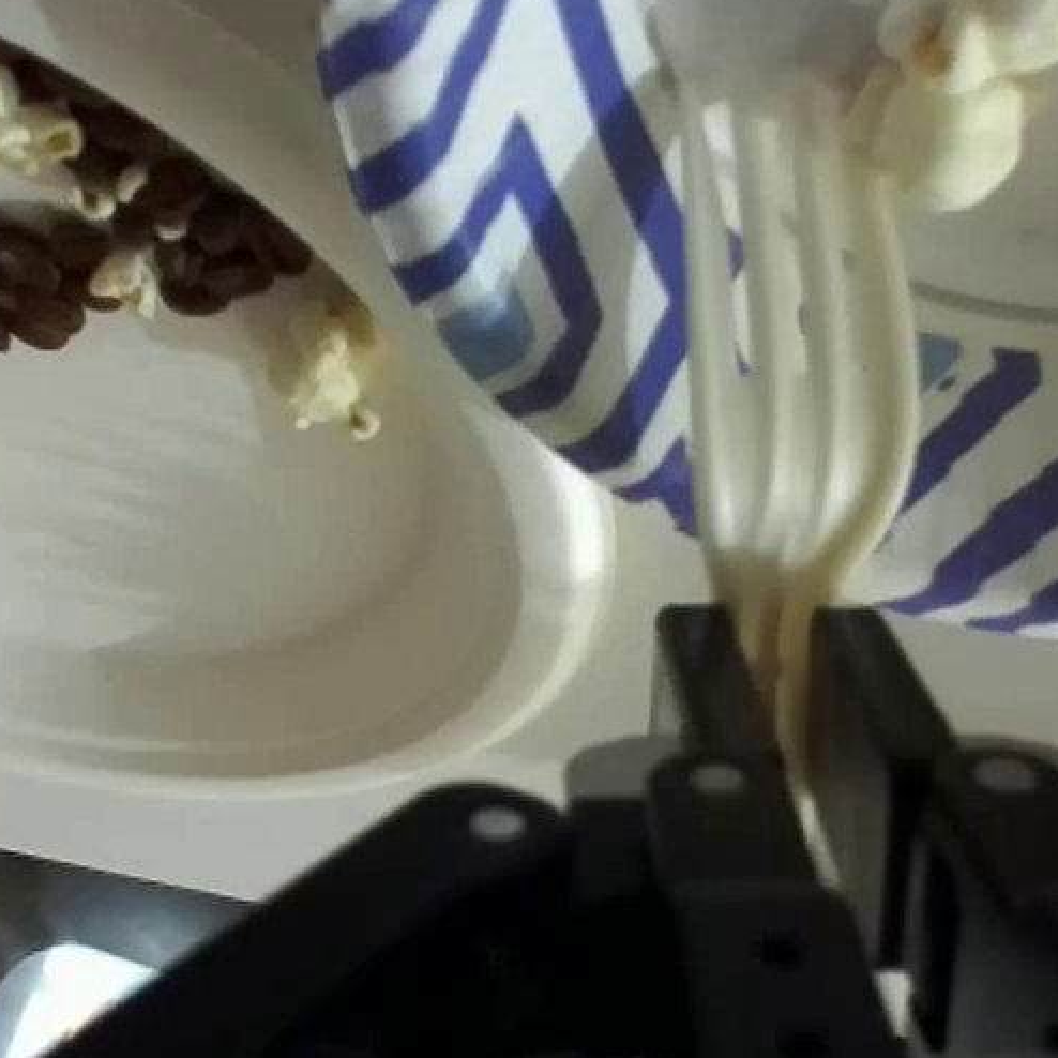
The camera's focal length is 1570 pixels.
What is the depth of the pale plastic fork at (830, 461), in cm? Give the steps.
True size ≈ 2.3 cm
Opposite edges: (695, 470), (914, 457)
Size in the image = √((914 − 695)² + (470 − 457)²) = 219 px
Distance = focal length × true size / size in the image = 1570 × 2.3 / 219 = 16.5 cm
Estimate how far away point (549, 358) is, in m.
0.172
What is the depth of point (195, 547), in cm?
28.3
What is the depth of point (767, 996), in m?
0.093
